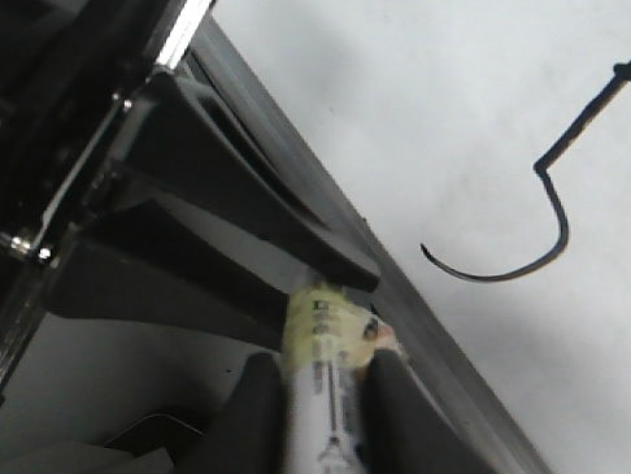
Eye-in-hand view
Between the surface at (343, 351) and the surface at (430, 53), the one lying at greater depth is the surface at (430, 53).
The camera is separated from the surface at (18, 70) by 5 inches.
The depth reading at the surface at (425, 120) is 10 inches.
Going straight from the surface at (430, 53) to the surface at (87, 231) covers 6 inches.
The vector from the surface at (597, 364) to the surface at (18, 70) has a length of 8 inches.
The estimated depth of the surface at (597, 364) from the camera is 8 inches.
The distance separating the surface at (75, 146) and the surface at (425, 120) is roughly 5 inches.
